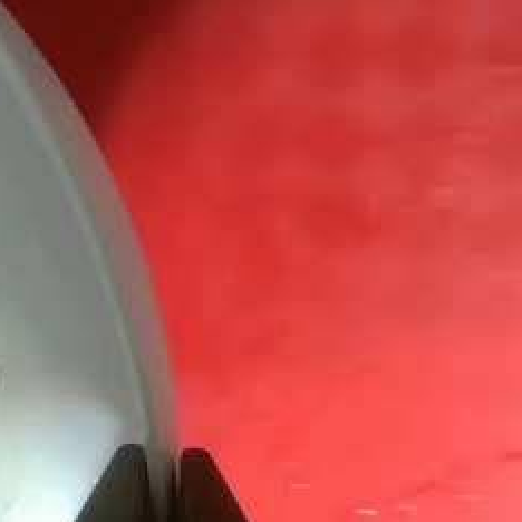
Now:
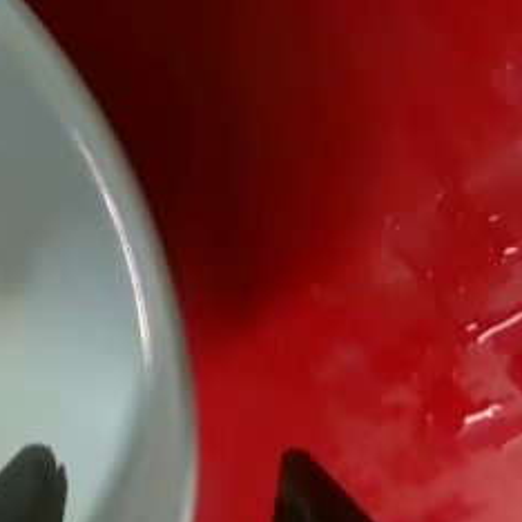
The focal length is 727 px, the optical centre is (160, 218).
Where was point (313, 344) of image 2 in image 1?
[173, 216]
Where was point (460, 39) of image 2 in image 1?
[234, 1]
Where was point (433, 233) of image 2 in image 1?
[236, 130]
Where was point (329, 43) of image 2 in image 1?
[158, 11]
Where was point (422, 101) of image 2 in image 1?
[217, 44]
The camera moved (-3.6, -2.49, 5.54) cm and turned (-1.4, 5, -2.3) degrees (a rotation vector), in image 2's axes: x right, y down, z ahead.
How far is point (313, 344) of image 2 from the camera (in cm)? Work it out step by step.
Same point in image 1: (173, 216)
Lens distortion: small
Without the rotation = (173, 216) rotated by (1.4, -5, 2.3) degrees = (110, 197)
Shift in x = 110 - 313 = -203 px
Pixels from centre = 110 - 160 = -50 px
Depth = (focal length × move right - pixels from centre × move ahead) / shift = (727 × (-3.6) - (-50) × 5.54) / (-203) = (-2617.2 - (-277)) / (-203) = -2340.2 / (-203) = 11.5 cm
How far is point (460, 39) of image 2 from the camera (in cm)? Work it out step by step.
Same point in image 1: (234, 1)
Lens distortion: small
Without the rotation = (234, 1) rotated by (1.4, -5, 2.3) degrees = (180, -15)
Shift in x = 180 - 460 = -280 px
Pixels from centre = 180 - 160 = 20 px
Depth = (focal length × move right - pixels from centre × move ahead) / shift = (727 × (-3.6) - 20 × 5.54) / (-280) = (-2617.2 - 110.8) / (-280) = -2728 / (-280) = 9.7 cm
